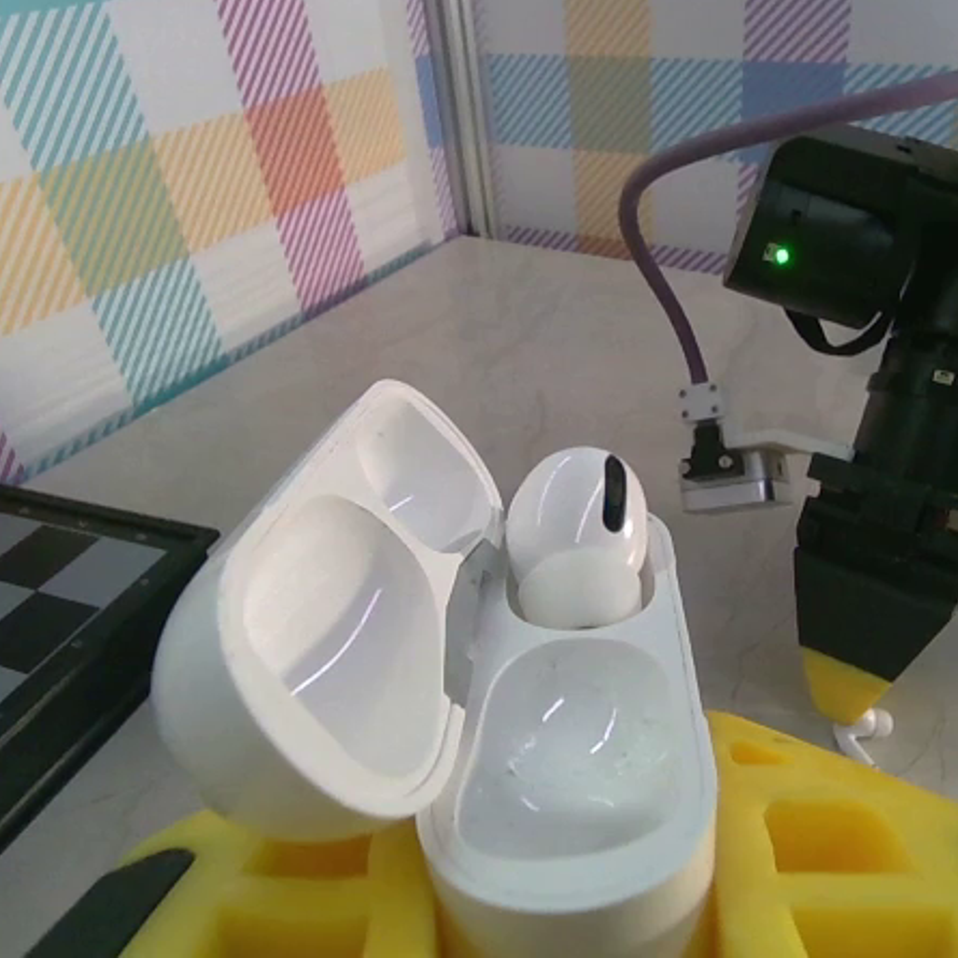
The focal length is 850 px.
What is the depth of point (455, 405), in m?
0.584
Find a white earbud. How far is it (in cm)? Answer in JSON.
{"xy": [575, 517], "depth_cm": 8.5}
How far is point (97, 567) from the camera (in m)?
0.396
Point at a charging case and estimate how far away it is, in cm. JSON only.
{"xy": [356, 683], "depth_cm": 6.0}
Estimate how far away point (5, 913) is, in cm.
30.2
